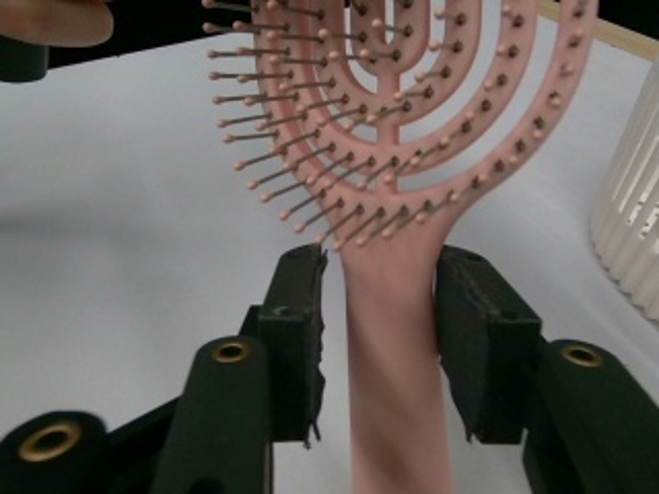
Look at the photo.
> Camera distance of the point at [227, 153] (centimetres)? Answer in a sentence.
From the lens, the point at [227, 153] is about 28.8 centimetres away.
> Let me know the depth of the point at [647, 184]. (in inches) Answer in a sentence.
The point at [647, 184] has a depth from the camera of 6.7 inches.
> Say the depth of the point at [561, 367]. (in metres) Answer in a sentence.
The camera is separated from the point at [561, 367] by 0.061 metres.
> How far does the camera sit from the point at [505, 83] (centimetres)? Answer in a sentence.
Looking through the camera, the point at [505, 83] is about 7.7 centimetres away.
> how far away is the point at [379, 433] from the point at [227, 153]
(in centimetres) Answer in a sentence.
A string stretched from the point at [227, 153] to the point at [379, 433] would measure 23.4 centimetres.
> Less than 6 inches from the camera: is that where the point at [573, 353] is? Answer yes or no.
yes
